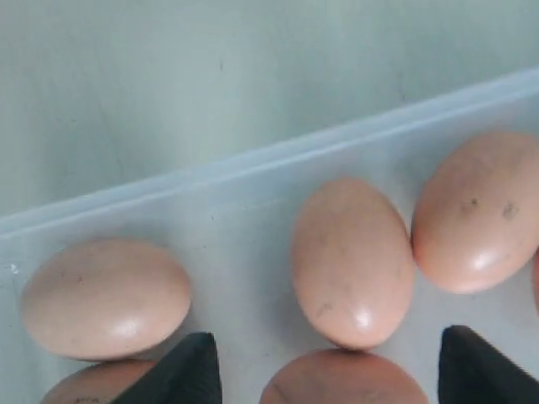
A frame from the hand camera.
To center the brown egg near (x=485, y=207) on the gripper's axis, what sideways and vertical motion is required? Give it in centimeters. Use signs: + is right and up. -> 5.1, 2.3
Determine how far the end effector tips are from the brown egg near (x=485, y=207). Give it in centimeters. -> 7.5
